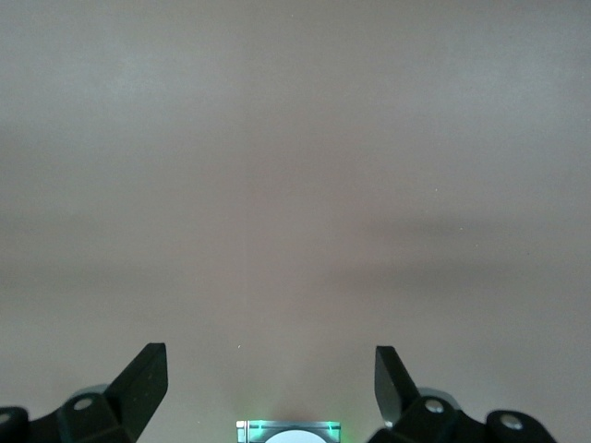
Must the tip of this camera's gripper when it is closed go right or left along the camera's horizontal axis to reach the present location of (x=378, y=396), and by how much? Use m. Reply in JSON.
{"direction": "right", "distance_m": 0.043}

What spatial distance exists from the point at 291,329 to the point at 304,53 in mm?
445

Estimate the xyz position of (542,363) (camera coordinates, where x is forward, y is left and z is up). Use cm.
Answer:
(64.2, -44.4, -25.5)

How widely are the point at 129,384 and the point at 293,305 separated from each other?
0.503 m

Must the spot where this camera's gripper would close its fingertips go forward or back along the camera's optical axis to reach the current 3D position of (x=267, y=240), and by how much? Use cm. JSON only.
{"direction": "forward", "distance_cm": 41.9}

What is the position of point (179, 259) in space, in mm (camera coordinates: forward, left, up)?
(588, 195, -61)

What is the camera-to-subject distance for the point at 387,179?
562 mm

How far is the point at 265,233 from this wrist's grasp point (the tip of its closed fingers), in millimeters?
420

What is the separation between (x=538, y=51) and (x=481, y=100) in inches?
4.07

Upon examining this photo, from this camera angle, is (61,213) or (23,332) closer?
(61,213)

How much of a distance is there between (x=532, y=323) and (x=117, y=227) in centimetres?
72.6

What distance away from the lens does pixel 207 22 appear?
50.5 cm

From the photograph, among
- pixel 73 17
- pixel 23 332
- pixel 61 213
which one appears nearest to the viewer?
pixel 73 17

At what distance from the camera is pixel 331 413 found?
66.2 cm

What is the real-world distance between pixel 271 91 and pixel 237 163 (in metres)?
0.118

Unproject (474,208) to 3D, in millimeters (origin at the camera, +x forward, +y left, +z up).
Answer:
(575, -285, 24)

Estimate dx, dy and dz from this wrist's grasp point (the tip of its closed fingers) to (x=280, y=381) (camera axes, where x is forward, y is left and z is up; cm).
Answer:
(48.1, 2.1, -22.8)

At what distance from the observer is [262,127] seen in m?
0.540

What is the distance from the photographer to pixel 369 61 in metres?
0.521

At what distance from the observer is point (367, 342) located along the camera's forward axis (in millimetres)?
629

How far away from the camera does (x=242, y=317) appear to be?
61.4 centimetres

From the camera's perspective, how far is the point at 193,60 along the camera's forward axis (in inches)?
20.34

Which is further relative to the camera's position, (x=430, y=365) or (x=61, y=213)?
(x=430, y=365)

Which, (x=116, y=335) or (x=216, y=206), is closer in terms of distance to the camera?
(x=216, y=206)

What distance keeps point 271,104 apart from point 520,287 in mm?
516

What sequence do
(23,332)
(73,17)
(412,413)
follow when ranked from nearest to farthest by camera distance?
1. (412,413)
2. (73,17)
3. (23,332)

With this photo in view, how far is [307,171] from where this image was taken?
55.7cm
